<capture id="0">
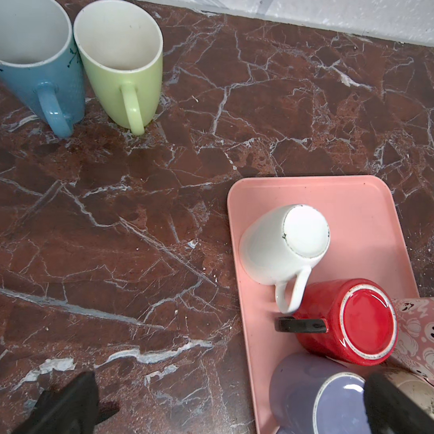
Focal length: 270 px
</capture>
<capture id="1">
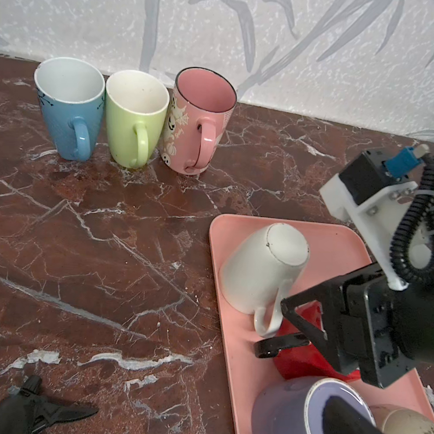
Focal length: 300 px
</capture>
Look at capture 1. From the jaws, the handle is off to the left as seen in the photo.
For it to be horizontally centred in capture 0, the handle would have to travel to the right.
